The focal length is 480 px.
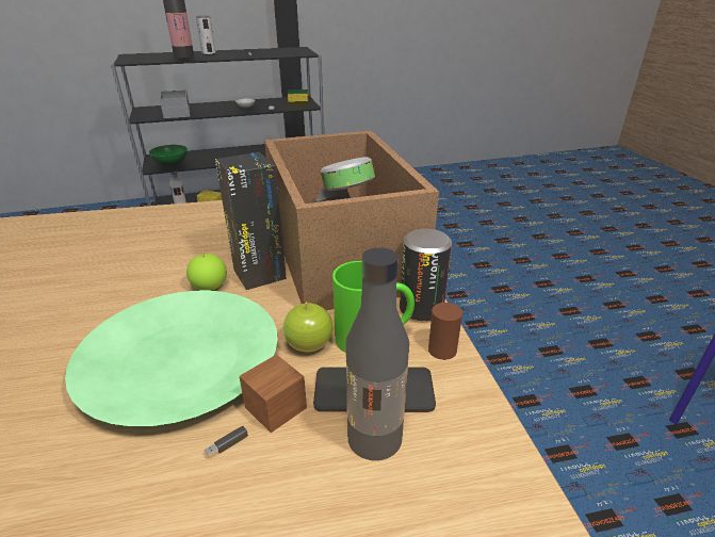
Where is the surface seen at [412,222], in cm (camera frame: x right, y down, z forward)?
(7.9, -6.6, 68.6)

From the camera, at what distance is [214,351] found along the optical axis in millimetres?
640

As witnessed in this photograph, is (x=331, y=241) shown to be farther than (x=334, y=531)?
Yes

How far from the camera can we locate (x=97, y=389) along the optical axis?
570mm

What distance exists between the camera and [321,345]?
62.4 cm

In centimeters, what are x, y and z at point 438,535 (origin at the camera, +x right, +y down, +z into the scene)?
(7.4, 24.4, 43.2)

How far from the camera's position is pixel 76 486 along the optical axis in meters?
0.48

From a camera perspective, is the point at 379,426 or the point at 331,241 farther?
the point at 331,241

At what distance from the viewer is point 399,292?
29.33 inches

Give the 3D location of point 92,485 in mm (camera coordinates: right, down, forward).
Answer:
(-264, 216, 478)

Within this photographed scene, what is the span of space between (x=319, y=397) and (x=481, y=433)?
7.41 inches

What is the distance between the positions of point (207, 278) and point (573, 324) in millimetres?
1839

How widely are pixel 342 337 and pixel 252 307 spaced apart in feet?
0.49

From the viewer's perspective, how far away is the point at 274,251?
0.76 metres

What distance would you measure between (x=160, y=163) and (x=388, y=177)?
61.29 inches

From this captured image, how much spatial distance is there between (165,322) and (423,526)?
44.6cm

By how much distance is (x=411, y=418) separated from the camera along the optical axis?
0.55 metres

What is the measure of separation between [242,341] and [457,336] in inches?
11.30

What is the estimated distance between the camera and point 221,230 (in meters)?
0.94

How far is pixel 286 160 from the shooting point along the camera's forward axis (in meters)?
0.88
